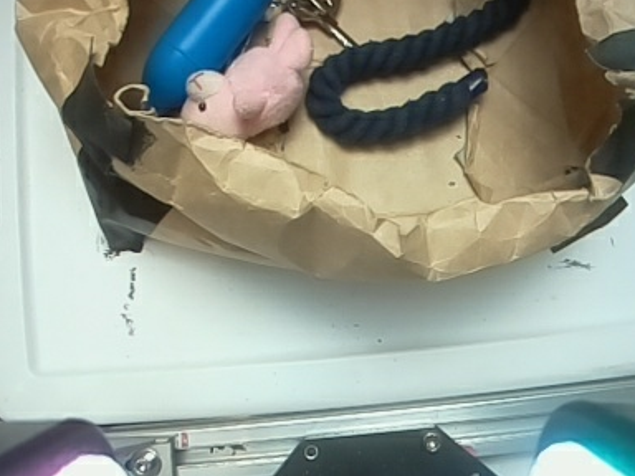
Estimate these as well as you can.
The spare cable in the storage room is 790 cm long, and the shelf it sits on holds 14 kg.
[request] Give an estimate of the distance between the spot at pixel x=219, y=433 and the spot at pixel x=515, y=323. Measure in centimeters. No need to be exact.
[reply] 16 cm
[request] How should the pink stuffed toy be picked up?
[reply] Grip it gently around its soft body and lift it clear of the paper edge.
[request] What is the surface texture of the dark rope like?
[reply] Twisted, with spiral ridges
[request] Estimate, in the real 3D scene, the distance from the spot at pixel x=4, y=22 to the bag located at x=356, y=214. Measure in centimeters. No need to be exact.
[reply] 26 cm
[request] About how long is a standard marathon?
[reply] About 42.2 kilometres
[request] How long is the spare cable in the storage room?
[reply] The spare cable is 790 cm long.
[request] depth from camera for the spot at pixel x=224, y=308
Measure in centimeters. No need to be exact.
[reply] 28 cm
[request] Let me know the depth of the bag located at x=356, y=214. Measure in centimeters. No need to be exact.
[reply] 18 cm
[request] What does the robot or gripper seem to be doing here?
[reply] It seems to be picking items out of, or placing them into, an open brown paper container.
